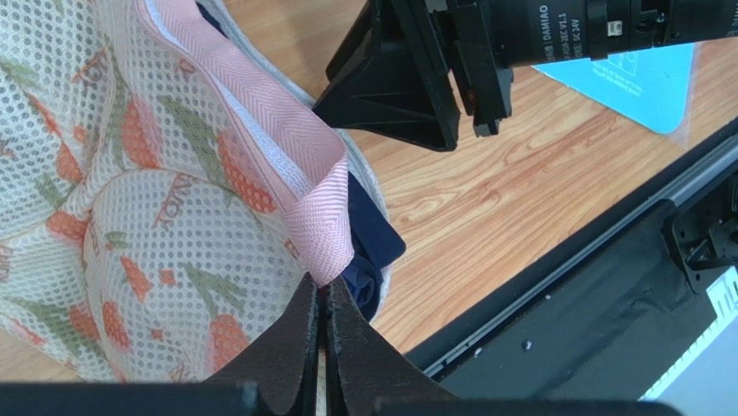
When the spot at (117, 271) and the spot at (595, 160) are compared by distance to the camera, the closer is the spot at (117, 271).
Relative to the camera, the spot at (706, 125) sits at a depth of 49.4 cm.
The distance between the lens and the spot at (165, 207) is 18.4 cm.
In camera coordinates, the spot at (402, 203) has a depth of 33.7 cm.
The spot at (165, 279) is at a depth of 18.2 cm.
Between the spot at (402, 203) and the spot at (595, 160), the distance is 17.9 cm.
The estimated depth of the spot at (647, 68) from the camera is 45.6 cm.
